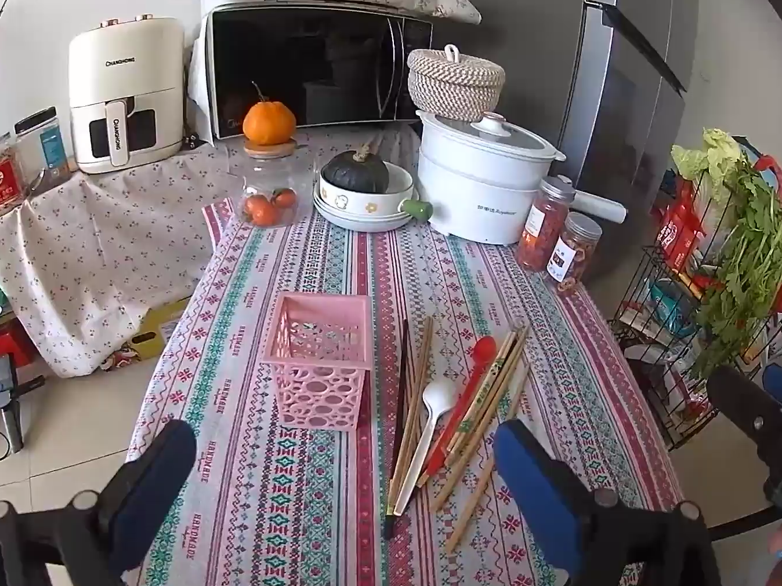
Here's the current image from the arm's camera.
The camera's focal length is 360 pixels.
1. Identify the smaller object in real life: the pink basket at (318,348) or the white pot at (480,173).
the pink basket
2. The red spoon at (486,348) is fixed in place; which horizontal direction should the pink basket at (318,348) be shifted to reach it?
right
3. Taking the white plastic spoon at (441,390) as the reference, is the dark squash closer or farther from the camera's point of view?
farther
